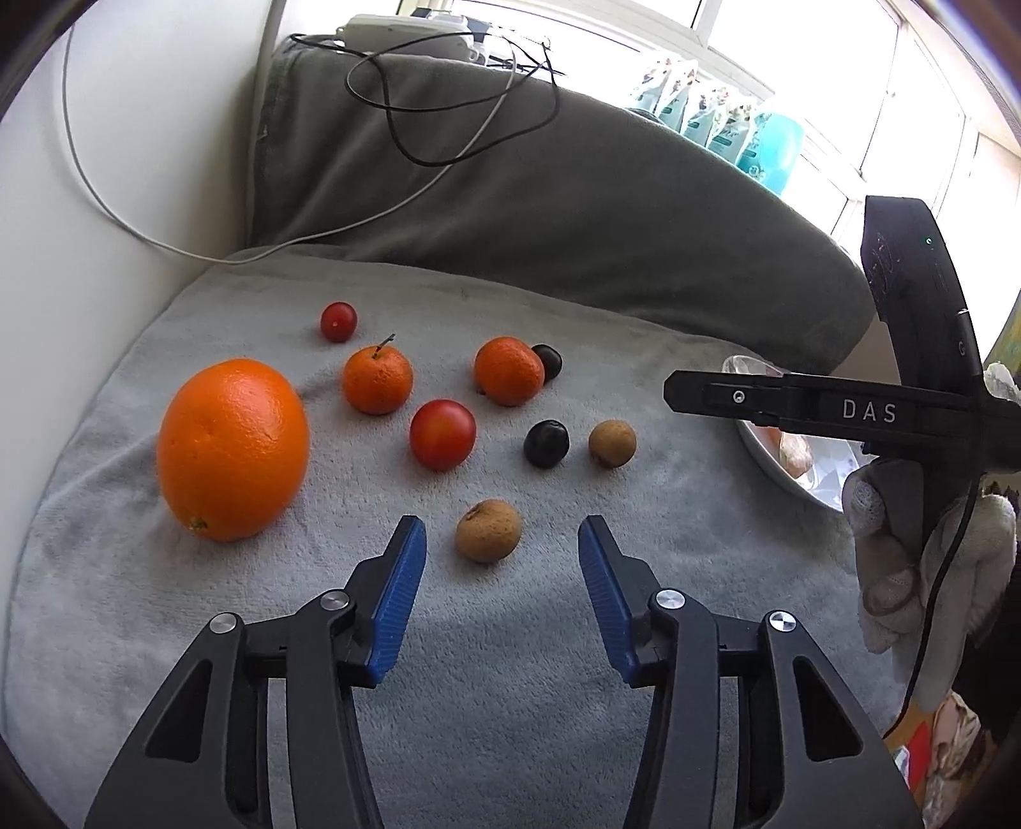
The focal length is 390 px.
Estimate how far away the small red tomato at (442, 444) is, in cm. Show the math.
Real size ≈ 3.4 cm
Edges: (442, 399), (442, 471)
Apparent size = 471 − 399 = 72 px
Distance = focal length × real size / apparent size = 390 × 3.4 / 72 = 18.4 cm
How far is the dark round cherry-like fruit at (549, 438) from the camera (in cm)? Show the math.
Real size ≈ 2.5 cm
Edges: (536, 465), (558, 421)
Apparent size = √((558 − 536)² + (465 − 421)²) = 49 px
Distance = focal length × real size / apparent size = 390 × 2.5 / 49 = 19.9 cm
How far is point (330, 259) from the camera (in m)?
0.31
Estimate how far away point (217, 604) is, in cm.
10.6
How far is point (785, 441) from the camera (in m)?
0.23
